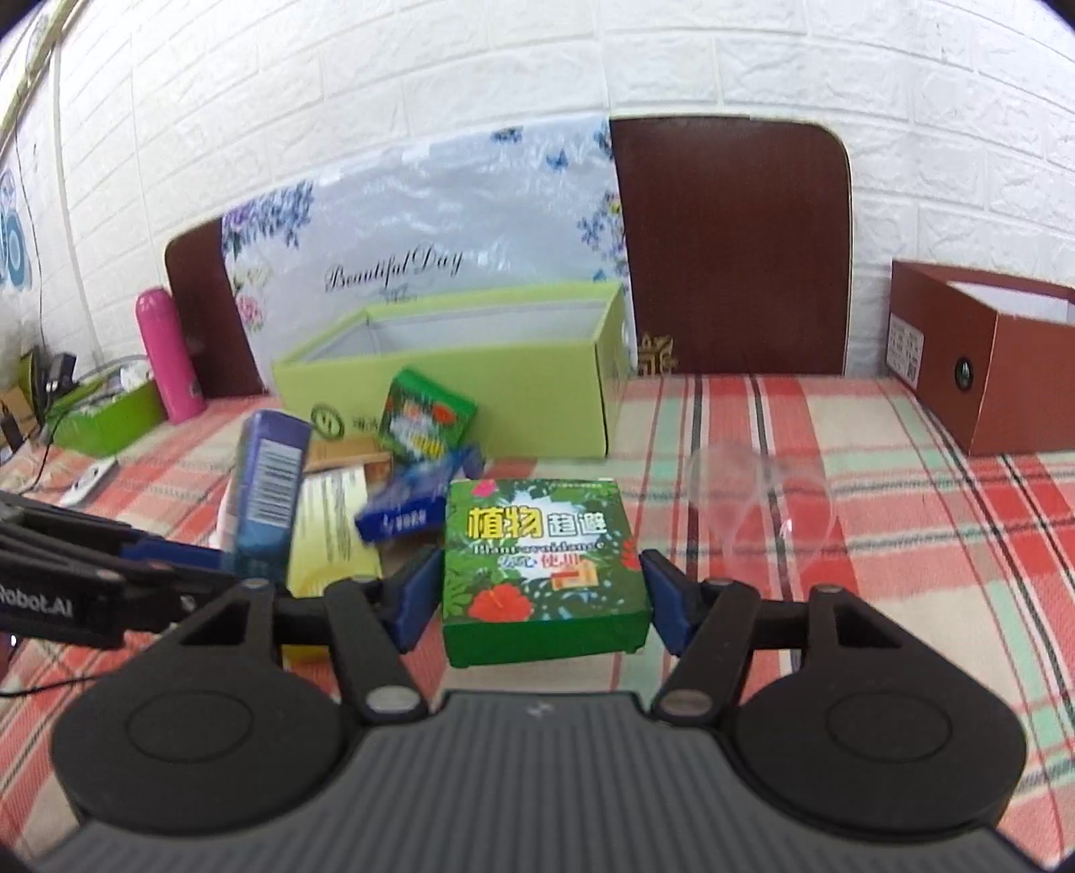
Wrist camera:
Could you tell me the width of the green tissue box @ (543, 574)? Tell me briefly.
It measures about 5 centimeters.
What is the distance between the plaid cloth @ (957, 546) and the pink bottle @ (154, 310), measured point to point? Tell me briefly.
86 centimeters or so.
Of the plaid cloth @ (957, 546) and the green tissue box @ (543, 574), which has the smaller depth? Tell me briefly.
The green tissue box, I think.
